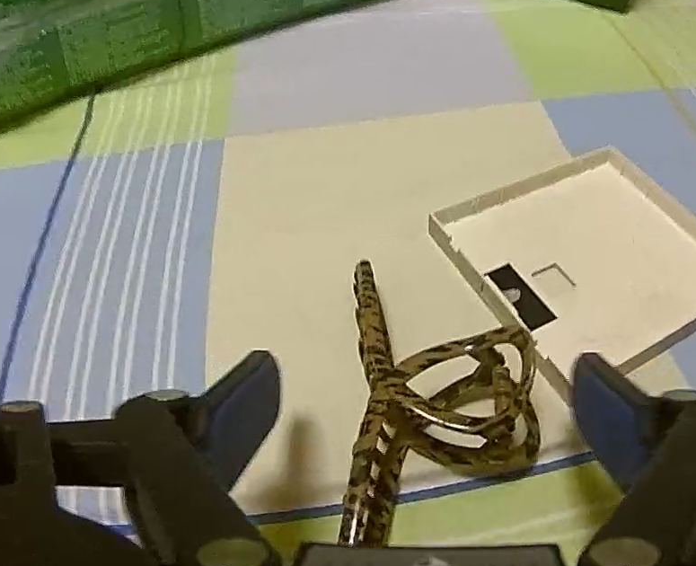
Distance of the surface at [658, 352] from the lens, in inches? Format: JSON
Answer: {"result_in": 7.8}
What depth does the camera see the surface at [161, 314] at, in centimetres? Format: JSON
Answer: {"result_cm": 22.4}
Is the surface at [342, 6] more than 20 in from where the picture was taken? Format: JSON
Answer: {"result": false}
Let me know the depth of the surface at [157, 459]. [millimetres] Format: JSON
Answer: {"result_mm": 86}
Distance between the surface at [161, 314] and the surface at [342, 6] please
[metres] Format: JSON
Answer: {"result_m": 0.226}
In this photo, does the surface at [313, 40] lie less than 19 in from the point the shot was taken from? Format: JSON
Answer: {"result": true}
